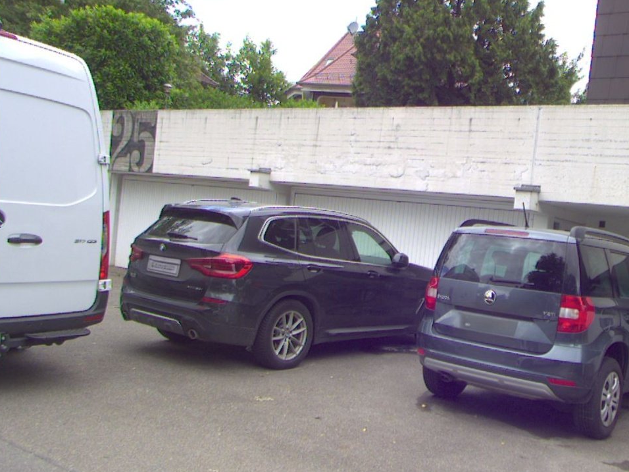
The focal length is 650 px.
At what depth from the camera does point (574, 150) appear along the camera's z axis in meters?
8.58

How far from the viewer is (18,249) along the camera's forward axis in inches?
212

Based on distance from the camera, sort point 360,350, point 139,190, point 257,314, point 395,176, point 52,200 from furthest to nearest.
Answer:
point 139,190, point 395,176, point 360,350, point 257,314, point 52,200

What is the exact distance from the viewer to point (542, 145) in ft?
29.2

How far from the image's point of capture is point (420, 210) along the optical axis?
10947 millimetres

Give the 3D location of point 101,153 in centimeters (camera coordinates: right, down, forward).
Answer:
(-173, -65, 589)

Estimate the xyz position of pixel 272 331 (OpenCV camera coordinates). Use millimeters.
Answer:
(-392, 903, 6541)

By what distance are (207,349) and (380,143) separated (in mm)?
4826

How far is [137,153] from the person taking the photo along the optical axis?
15.2 meters

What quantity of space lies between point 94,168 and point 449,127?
5.74 m

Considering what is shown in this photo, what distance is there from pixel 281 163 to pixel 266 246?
5857 millimetres

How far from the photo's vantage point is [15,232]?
534cm

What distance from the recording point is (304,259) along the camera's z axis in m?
7.03

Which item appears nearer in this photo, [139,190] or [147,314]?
[147,314]

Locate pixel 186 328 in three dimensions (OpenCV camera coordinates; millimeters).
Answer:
(-1165, 838, 6391)

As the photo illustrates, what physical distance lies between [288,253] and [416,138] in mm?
4330

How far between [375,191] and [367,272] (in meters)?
3.85

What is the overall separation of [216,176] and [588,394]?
9.96 m

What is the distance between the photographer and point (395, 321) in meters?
8.11

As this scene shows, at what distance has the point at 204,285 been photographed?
252 inches

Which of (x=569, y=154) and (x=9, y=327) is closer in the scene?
(x=9, y=327)

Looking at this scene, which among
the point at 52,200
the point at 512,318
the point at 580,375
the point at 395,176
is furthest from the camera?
the point at 395,176

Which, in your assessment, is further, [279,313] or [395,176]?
[395,176]
